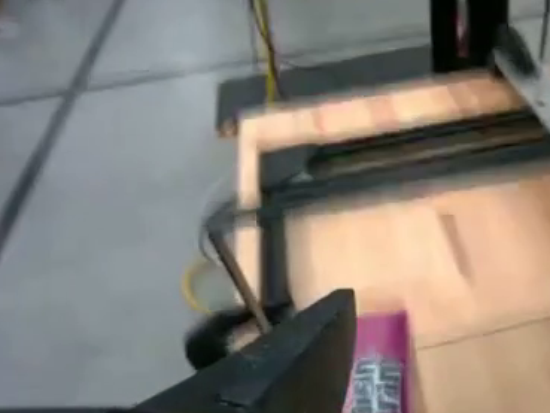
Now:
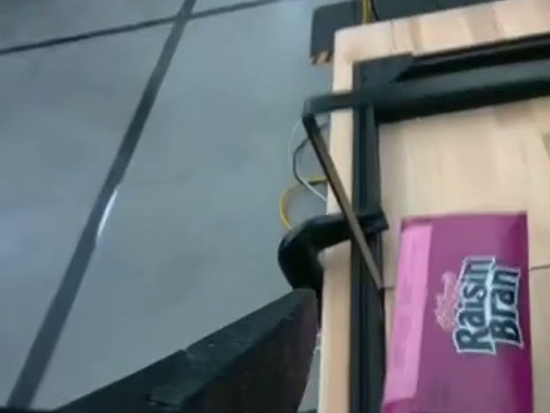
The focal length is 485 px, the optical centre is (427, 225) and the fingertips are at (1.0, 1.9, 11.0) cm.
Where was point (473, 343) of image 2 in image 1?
out of view
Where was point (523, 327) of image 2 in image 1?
out of view
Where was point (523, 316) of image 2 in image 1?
[408, 402]
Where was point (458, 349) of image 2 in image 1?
out of view
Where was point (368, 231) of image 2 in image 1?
[275, 320]
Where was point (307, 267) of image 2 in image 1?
[214, 354]
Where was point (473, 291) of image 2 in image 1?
[362, 388]
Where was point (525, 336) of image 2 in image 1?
out of view
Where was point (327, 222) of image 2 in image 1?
[232, 316]
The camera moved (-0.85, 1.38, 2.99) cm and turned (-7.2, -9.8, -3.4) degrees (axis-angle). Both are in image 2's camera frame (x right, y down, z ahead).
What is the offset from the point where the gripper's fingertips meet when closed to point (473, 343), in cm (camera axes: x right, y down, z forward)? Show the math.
Match in image 1: out of view, so can't triangulate
Depth by eye ≈ 12.5 cm
Right of the camera = (x - centre x) · depth / focal length = (473 - 427) · 12.5 / 485 = 1.2 cm
Down from the camera = (y - centre y) · depth / focal length = (343 - 225) · 12.5 / 485 = 3.0 cm
Offset = (right, down, depth) - fingertips = (1.2, 3.0, 12.5) - (1.0, 1.9, 11.0) = (0.2, 1.1, 1.5) cm
Between the fingers? maybe
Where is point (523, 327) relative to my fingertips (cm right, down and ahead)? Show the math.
Match in image 1: out of view, so can't triangulate
Depth by eye ≈ 13.0 cm
Right of the camera = (x - centre x) · depth / focal length = (523 - 427) · 13.0 / 485 = 2.6 cm
Down from the camera = (y - centre y) · depth / focal length = (327 - 225) · 13.0 / 485 = 2.7 cm
Offset = (right, down, depth) - fingertips = (2.6, 2.7, 13.0) - (1.0, 1.9, 11.0) = (1.6, 0.8, 2.0) cm
Between the fingers? no
